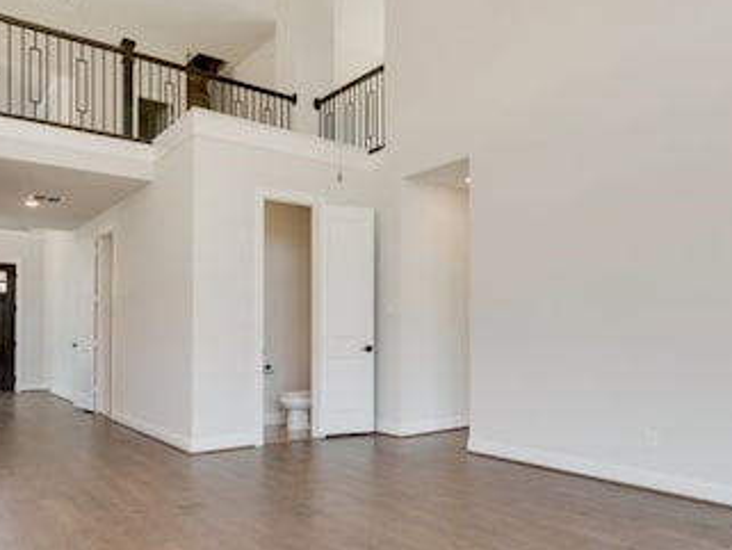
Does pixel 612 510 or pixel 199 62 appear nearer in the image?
pixel 612 510

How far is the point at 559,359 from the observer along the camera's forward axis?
4.43 meters

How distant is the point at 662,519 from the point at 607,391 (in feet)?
3.39

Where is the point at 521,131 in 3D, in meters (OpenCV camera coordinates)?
(1.23, -1.10, 4.92)

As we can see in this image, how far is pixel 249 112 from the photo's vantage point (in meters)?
8.88

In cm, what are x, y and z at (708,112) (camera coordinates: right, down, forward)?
(204, -95, 366)

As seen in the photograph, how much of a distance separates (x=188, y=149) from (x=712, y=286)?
430 centimetres

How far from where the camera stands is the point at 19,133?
568cm

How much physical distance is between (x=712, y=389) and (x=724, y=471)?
0.48 metres

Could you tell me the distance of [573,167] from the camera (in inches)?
176

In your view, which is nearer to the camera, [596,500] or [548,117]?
[596,500]

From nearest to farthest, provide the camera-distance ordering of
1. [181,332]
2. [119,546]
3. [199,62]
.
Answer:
[119,546], [181,332], [199,62]

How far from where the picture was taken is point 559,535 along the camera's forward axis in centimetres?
300

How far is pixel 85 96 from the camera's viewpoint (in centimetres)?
952

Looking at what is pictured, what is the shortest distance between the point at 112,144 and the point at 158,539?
4.22 meters

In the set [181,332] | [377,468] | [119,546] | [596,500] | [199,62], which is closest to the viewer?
[119,546]

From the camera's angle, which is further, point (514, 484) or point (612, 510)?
point (514, 484)

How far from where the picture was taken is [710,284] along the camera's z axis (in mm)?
3567

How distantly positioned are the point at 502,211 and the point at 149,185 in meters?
3.63

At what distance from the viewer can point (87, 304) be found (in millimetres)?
8555

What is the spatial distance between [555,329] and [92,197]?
527 centimetres

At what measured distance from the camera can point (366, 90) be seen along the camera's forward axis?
7.25 meters

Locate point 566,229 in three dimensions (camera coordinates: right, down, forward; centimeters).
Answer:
(147, -32, 447)
